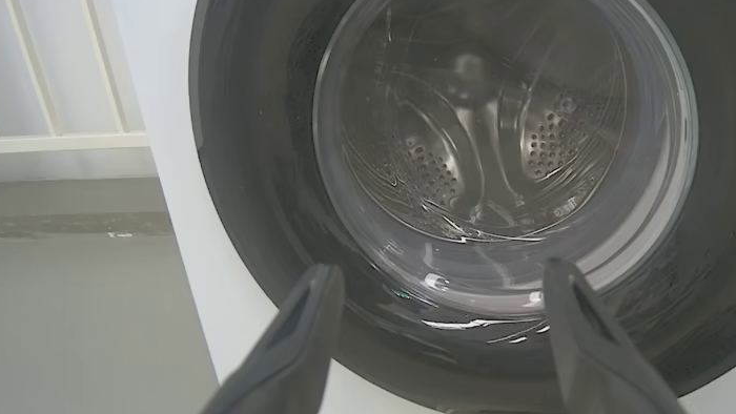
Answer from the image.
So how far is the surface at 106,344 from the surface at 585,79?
87.7 cm
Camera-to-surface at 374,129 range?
47.4 cm
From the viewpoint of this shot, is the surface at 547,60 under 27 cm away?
Nope
